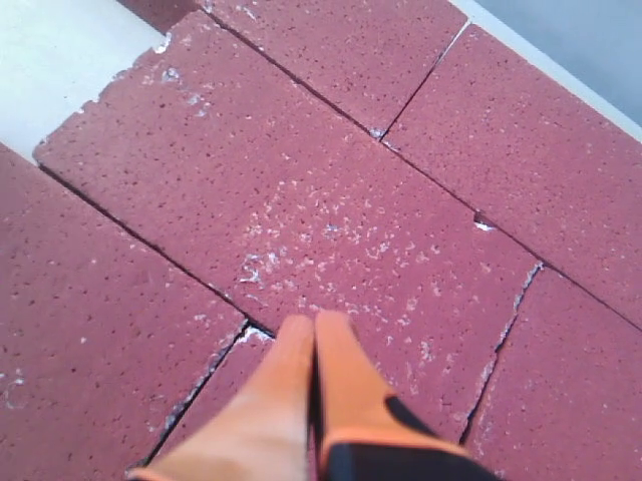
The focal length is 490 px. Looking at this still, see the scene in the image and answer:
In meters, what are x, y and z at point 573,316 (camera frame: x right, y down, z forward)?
(0.134, 0.052, 0.264)

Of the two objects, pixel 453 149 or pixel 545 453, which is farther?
pixel 453 149

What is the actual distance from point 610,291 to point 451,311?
3.84 inches

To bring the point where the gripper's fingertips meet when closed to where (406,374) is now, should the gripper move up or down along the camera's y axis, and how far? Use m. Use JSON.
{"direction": "down", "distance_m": 0.041}

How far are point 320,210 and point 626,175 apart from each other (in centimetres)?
19.7

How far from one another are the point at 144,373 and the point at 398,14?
247 mm

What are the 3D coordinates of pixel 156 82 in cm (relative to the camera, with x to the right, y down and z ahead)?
(-8.3, -7.0, 25.4)

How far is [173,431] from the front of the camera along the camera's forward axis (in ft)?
0.663

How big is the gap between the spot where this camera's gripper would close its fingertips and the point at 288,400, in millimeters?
42

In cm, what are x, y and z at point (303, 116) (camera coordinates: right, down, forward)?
(-0.9, -5.5, 26.7)

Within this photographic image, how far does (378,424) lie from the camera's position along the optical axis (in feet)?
0.238

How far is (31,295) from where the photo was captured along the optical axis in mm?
207

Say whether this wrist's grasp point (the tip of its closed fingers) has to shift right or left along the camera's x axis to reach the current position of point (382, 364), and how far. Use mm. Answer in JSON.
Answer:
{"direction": "right", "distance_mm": 30}

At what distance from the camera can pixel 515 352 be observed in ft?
0.818

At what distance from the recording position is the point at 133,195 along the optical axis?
0.231 metres

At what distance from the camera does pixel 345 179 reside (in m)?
0.260

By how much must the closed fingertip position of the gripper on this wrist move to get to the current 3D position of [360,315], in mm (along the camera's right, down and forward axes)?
(20, 14, 117)

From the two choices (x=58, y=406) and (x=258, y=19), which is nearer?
(x=58, y=406)

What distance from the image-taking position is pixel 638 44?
1.289 feet

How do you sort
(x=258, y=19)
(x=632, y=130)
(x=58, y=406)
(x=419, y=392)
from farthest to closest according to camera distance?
(x=632, y=130)
(x=258, y=19)
(x=419, y=392)
(x=58, y=406)

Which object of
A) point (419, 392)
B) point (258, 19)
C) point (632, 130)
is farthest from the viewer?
point (632, 130)

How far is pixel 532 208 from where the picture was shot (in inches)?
11.05

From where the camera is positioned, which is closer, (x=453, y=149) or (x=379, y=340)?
(x=379, y=340)

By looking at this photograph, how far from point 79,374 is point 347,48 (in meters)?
0.216

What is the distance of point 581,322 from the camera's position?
0.867 ft

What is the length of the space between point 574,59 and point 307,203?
1.042ft
